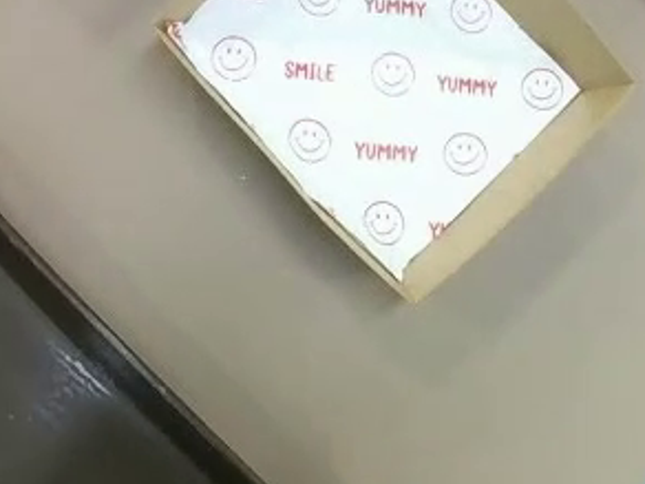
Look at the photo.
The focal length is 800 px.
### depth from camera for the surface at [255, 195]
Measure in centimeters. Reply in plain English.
The distance from the camera to the surface at [255, 195] is 31.9 centimeters.

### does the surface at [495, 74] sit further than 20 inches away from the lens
No

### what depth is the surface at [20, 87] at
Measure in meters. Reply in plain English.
The surface at [20, 87] sits 0.307 meters from the camera.

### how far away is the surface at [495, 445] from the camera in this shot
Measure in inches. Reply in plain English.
The surface at [495, 445] has a depth from the camera of 13.0 inches.

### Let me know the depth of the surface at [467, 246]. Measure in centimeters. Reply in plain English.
The distance from the camera to the surface at [467, 246] is 31.1 centimeters.

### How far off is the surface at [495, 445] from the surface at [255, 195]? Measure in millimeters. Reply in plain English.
The estimated distance from the surface at [495, 445] to the surface at [255, 195] is 147 millimeters.

